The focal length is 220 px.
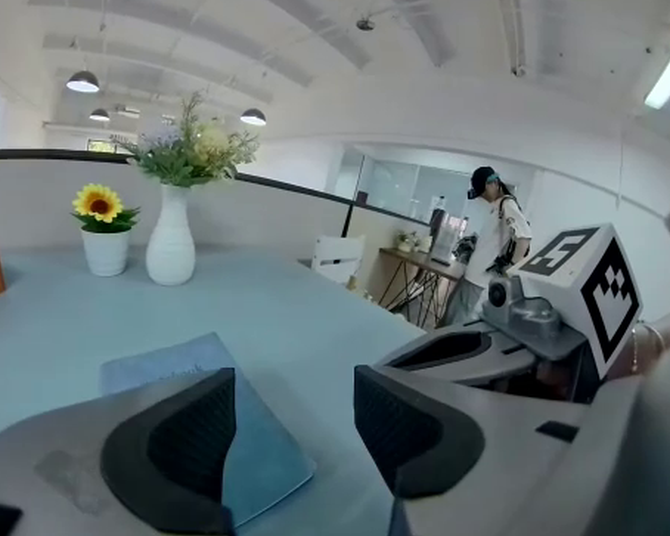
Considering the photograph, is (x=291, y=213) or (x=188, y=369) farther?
(x=291, y=213)

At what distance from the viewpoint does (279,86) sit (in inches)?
156.62

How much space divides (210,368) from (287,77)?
5.231 m

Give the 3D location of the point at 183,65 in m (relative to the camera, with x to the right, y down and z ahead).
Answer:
(-2.838, -4.103, 2.824)

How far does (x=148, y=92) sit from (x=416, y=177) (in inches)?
243.38

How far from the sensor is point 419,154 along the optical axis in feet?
12.331

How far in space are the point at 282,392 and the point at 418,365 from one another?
0.182 metres

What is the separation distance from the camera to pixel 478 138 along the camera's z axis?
104.77 inches

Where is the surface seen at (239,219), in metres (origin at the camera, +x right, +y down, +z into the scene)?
(-0.334, -0.174, 0.730)

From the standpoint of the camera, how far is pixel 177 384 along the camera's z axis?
0.193 ft

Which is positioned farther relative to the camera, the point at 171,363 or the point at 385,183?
the point at 385,183

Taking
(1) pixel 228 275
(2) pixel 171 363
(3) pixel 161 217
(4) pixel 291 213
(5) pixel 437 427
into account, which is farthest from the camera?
(4) pixel 291 213

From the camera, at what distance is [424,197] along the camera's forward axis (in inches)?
166.98

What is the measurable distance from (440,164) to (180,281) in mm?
4664

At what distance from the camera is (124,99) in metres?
2.857

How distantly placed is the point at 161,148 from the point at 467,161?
4.320m

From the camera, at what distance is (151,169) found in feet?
0.954

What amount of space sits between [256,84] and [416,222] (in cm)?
472.8

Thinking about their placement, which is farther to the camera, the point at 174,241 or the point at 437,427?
the point at 174,241

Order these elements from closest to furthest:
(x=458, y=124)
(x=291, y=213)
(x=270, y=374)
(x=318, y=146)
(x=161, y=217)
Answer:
(x=270, y=374), (x=161, y=217), (x=291, y=213), (x=458, y=124), (x=318, y=146)

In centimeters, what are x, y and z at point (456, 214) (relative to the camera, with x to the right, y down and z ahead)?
(232.0, -97.7, 401.6)

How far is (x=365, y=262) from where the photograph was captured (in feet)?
5.093

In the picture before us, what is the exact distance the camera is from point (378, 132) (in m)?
3.466
